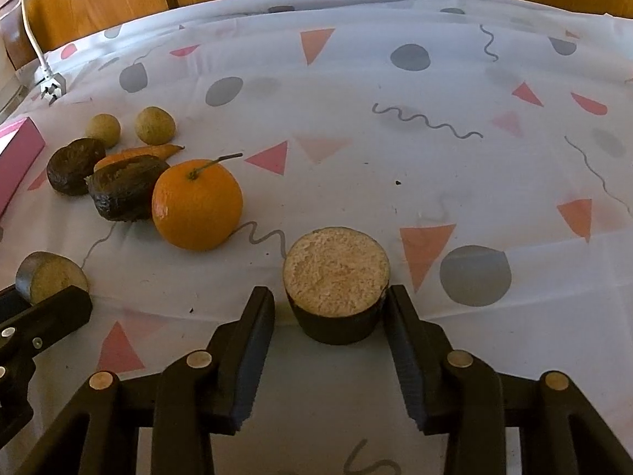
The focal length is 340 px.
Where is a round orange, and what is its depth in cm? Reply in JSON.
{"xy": [196, 211], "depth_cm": 12.7}
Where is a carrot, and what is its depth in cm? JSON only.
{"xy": [169, 150], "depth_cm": 18.9}
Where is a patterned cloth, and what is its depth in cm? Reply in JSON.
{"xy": [537, 167], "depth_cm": 16.0}
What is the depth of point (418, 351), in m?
0.080
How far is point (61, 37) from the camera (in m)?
0.351
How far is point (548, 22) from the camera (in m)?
0.285
